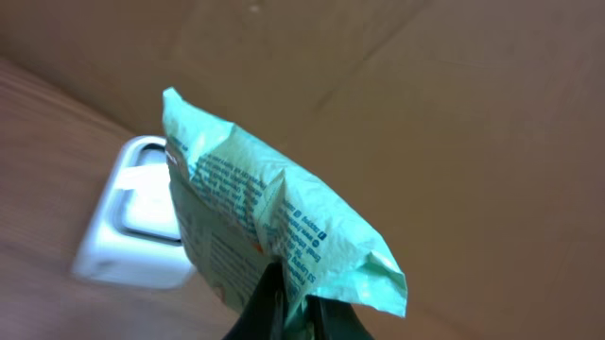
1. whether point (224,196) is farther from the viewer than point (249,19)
No
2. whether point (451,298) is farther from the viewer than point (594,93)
Yes
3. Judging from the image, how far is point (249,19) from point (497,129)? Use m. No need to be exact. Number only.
0.25
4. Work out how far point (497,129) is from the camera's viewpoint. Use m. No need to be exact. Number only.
0.29
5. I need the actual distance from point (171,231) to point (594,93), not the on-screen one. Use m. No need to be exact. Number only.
0.37
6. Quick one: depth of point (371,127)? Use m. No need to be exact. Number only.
0.32
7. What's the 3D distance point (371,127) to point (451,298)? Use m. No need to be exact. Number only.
0.38
